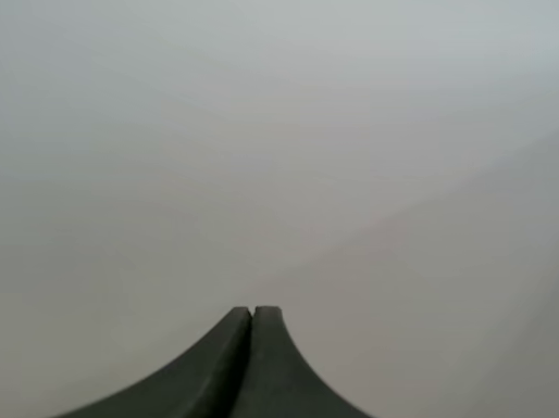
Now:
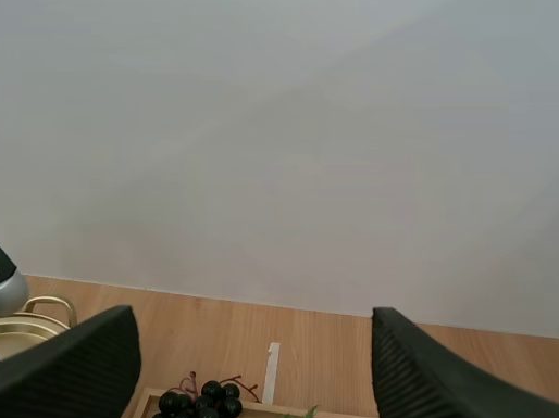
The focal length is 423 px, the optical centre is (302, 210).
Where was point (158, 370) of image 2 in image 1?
out of view
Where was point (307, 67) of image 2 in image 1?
[253, 279]
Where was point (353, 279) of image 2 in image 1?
out of view
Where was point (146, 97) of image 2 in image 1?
[112, 299]
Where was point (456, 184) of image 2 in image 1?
[382, 376]
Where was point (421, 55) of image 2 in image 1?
[343, 272]
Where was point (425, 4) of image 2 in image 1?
[343, 237]
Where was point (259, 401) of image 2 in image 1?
out of view
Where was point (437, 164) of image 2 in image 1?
[364, 359]
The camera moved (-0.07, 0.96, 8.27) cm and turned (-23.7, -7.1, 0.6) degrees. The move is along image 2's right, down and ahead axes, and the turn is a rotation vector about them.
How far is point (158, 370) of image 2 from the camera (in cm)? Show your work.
Same point in image 1: out of view, so can't triangulate
Depth ≈ 48.3 cm
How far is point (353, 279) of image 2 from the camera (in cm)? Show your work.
Same point in image 1: out of view, so can't triangulate
Depth ≈ 53.2 cm
